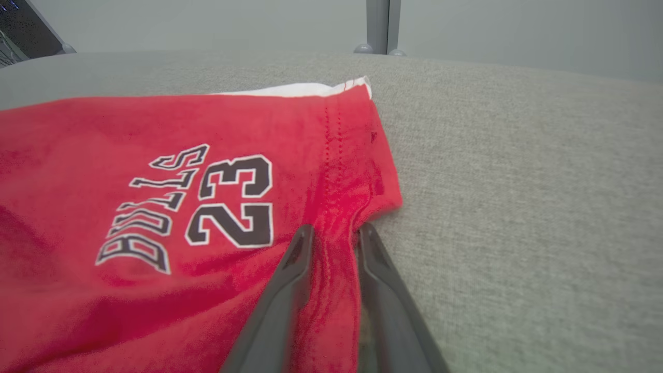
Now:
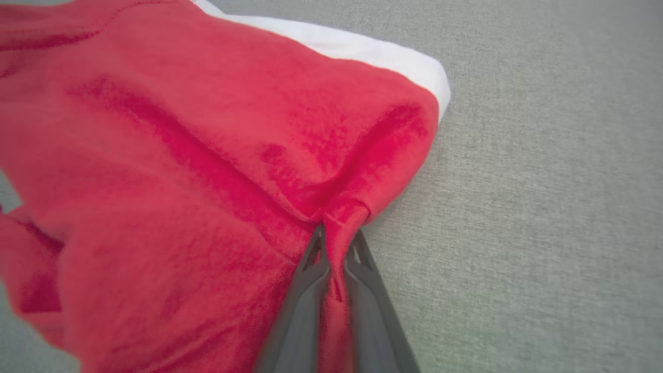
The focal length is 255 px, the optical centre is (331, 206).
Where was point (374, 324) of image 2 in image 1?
on the gripper
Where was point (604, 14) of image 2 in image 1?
out of view
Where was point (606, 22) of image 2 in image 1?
out of view
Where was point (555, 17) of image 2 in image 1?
out of view
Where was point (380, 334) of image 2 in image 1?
on the gripper
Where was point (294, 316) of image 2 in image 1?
on the gripper
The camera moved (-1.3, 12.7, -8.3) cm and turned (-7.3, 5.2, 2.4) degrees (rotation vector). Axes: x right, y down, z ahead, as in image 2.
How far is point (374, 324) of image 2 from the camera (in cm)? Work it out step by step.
Same point in image 1: it moves with the camera, so can't triangulate
Depth: about 6.1 cm
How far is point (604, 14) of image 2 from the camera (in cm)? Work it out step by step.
Same point in image 1: out of view, so can't triangulate
Depth: about 19.2 cm
